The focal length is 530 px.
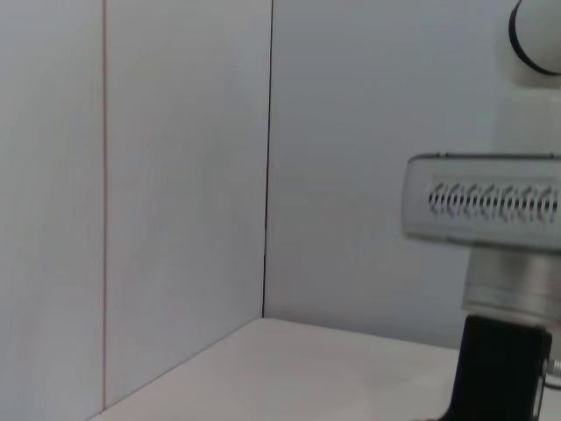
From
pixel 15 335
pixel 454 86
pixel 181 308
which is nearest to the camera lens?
pixel 15 335

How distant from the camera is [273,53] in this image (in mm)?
838

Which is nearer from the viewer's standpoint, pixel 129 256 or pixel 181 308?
pixel 129 256

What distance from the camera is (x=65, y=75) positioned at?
1.519 feet

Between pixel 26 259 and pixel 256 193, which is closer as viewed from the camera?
pixel 26 259

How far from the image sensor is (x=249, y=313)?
0.848 m

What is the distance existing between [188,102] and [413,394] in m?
0.436

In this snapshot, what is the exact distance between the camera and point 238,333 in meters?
0.800

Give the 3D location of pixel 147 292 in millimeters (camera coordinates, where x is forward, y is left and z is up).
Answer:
(595, 141, -89)

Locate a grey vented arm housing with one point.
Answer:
[482, 202]

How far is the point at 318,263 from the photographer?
855 millimetres

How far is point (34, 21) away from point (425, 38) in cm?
55.2

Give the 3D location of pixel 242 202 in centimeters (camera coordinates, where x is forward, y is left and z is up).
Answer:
(78.6, 4.8, 1.6)

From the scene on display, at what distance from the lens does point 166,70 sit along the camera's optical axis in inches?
23.43

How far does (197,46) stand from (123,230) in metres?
0.249

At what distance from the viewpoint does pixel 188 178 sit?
0.649 meters

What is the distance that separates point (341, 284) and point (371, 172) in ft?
0.603

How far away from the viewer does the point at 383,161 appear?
81.3 cm
